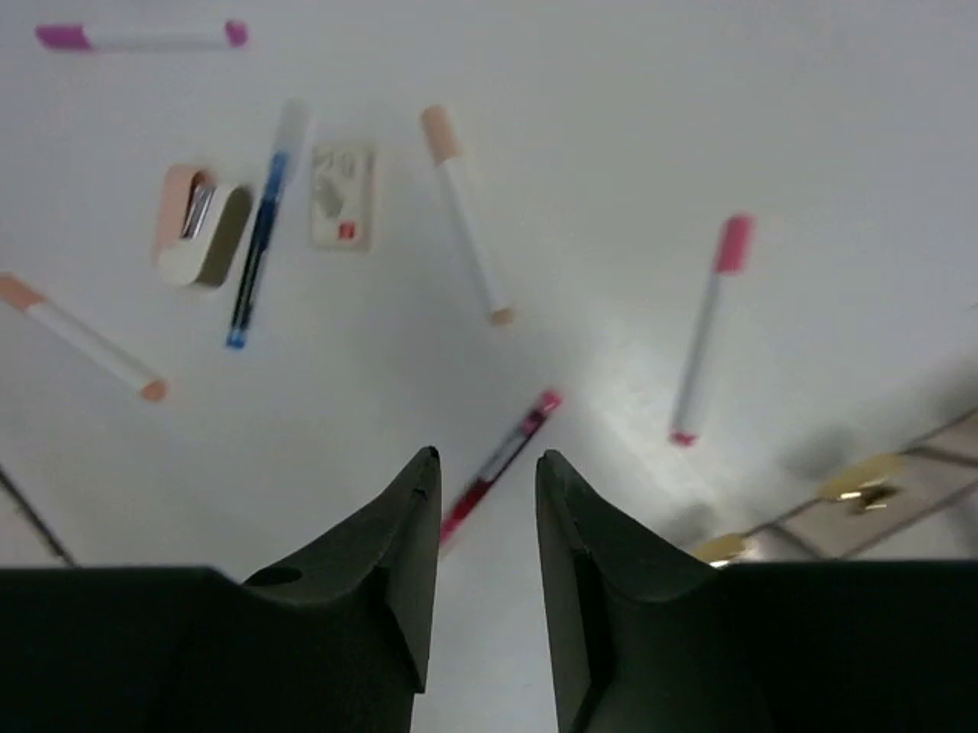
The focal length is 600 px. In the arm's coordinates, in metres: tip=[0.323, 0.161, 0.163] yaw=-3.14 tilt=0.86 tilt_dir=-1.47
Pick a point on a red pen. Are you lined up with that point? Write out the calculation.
Red pen: pixel (547, 400)
Where the gripper would land if lowered straight down: (529, 414)
Error right in the image ≈ 0.009 m
Error up in the image ≈ 0.007 m
Image right, in the arm's axes = (cos(yaw), sin(yaw)) = (cos(-3.14), sin(-3.14)) = (-1.000, -0.002)
Image up, in the arm's axes = (-sin(yaw), cos(yaw)) = (0.002, -1.000)
Move = error right × image right + error up × image up = 0.009 × (-1.000, -0.002) + 0.007 × (0.002, -1.000) = (-0.009, -0.007) m
Goal = tip + move = (0.323, 0.161) + (-0.009, -0.007) = (0.314, 0.154) m
Length of the move = √((-0.009)² + (-0.007)²) = 0.011 m
Lined up (within 0.02 m)? 0.011 < 0.02, so yes
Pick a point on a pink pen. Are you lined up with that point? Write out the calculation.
Pink pen: pixel (735, 240)
Where the gripper would land if lowered straight down: (529, 414)
Error right in the image ≈ 0.108 m
Error up in the image ≈ 0.091 m
Image right, in the arm's axes = (cos(yaw), sin(yaw)) = (cos(-3.14), sin(-3.14)) = (-1.000, -0.002)
Image up, in the arm's axes = (-sin(yaw), cos(yaw)) = (0.002, -1.000)
Move = error right × image right + error up × image up = 0.108 × (-1.000, -0.002) + 0.091 × (0.002, -1.000) = (-0.108, -0.091) m
Goal = tip + move = (0.323, 0.161) + (-0.108, -0.091) = (0.215, 0.070) m
Length of the move = √((-0.108)² + (-0.091)²) = 0.141 m
Lined up (within 0.02 m)? 0.141 ≥ 0.02, so no
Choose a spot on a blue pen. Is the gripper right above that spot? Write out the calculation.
Blue pen: pixel (297, 115)
Where the gripper would land if lowered straight down: (529, 414)
Error right in the image ≈ -0.130 m
Error up in the image ≈ 0.169 m
Image right, in the arm's axes = (cos(yaw), sin(yaw)) = (cos(-3.14), sin(-3.14)) = (-1.000, -0.002)
Image up, in the arm's axes = (-sin(yaw), cos(yaw)) = (0.002, -1.000)
Move = error right × image right + error up × image up = -0.130 × (-1.000, -0.002) + 0.169 × (0.002, -1.000) = (0.130, -0.169) m
Goal = tip + move = (0.323, 0.161) + (0.130, -0.169) = (0.453, -0.008) m
Length of the move = √(0.130² + (-0.169)²) = 0.213 m
Lined up (within 0.02 m)? 0.213 ≥ 0.02, so no
